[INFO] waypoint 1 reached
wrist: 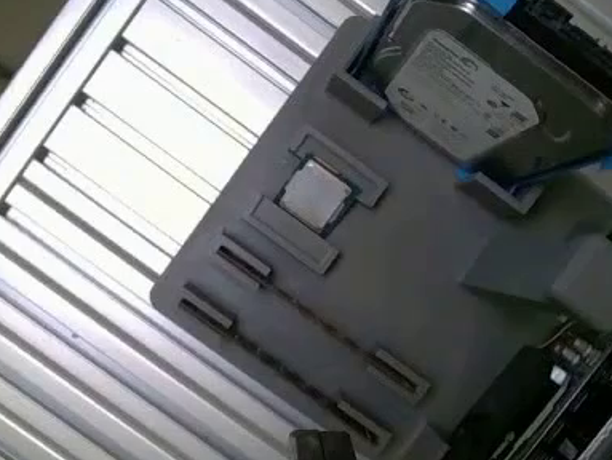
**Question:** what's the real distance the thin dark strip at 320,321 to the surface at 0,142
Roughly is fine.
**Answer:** 21 centimeters

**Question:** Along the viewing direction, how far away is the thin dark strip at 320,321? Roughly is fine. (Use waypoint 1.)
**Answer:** 36 centimeters

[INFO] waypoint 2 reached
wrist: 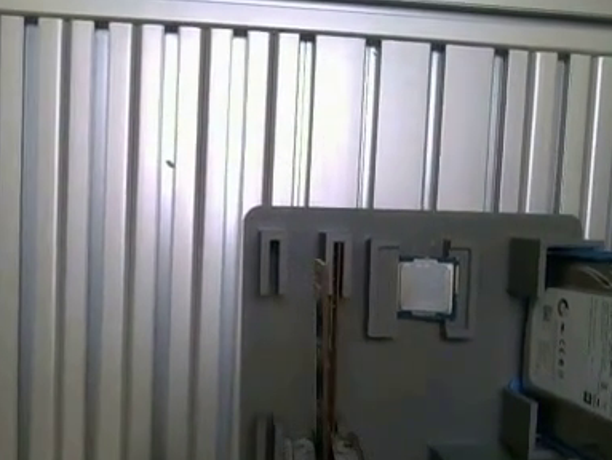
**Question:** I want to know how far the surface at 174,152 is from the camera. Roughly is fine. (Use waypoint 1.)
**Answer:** 37 centimeters

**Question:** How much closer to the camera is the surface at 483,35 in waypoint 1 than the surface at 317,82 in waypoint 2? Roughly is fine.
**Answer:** 14 centimeters

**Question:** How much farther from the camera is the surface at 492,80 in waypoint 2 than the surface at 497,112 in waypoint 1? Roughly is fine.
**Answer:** 11 centimeters

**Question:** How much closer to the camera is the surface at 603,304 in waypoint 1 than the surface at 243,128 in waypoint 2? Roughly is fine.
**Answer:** 14 centimeters

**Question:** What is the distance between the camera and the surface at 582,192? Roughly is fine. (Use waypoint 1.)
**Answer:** 38 centimeters

